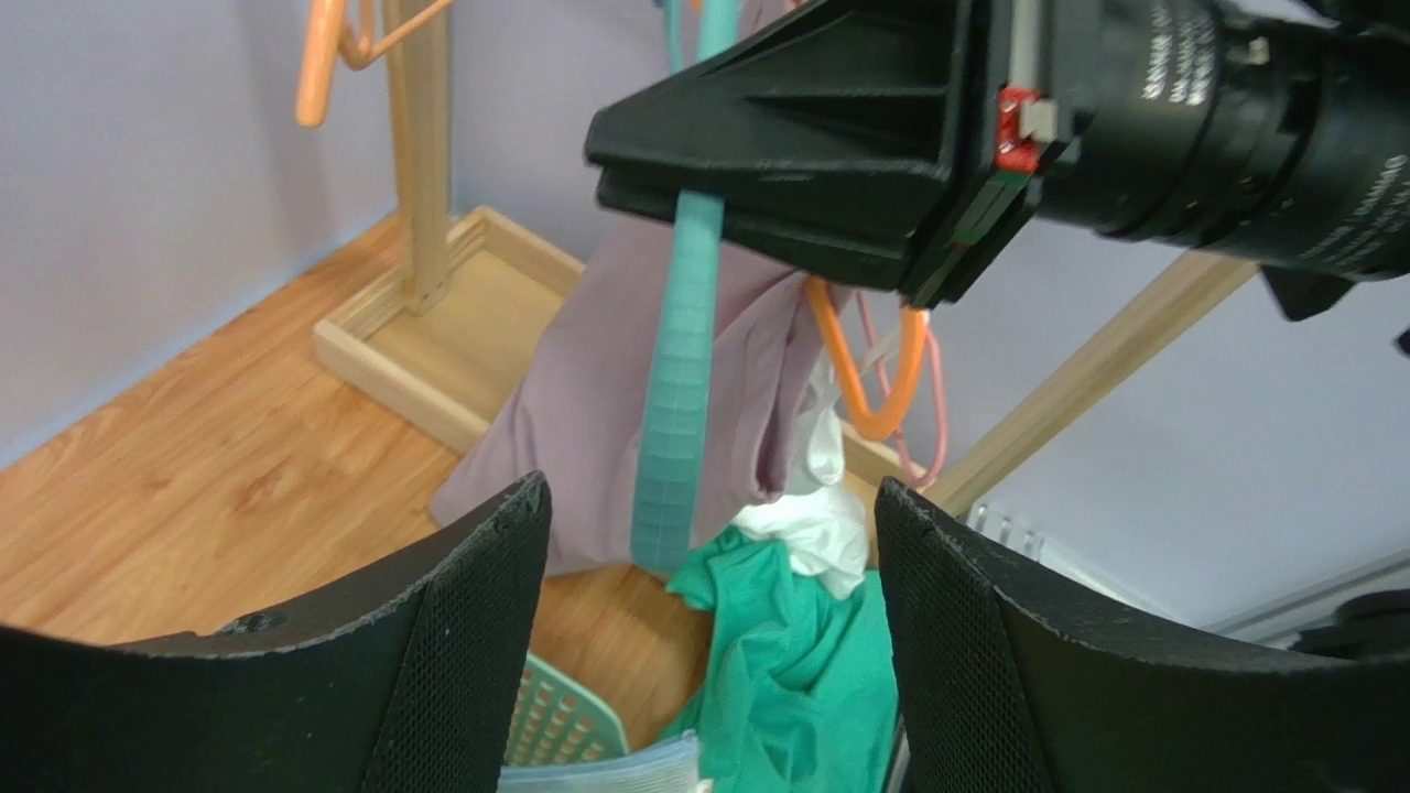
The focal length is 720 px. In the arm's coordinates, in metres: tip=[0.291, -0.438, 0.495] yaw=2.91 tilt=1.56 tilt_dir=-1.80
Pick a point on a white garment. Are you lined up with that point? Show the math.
White garment: pixel (815, 519)
Where the gripper would land if lowered vertically: (690, 534)
Gap right in the image ≈ 0.178 m
Gap up in the image ≈ 0.209 m
Image right, in the arm's axes = (cos(yaw), sin(yaw)) = (cos(2.91), sin(2.91)) = (-0.973, 0.230)
Image up, in the arm's axes = (-sin(yaw), cos(yaw)) = (-0.230, -0.973)
Move = gap right × image right + gap up × image up = 0.178 × (-0.973, 0.230) + 0.209 × (-0.230, -0.973) = (-0.221, -0.162) m
Target = tip + move = (0.291, -0.438) + (-0.221, -0.162) = (0.070, -0.600) m
Distance to move = √((-0.221)² + (-0.162)²) = 0.274 m
Lined up (within 0.02 m)? 0.274 ≥ 0.02, so no
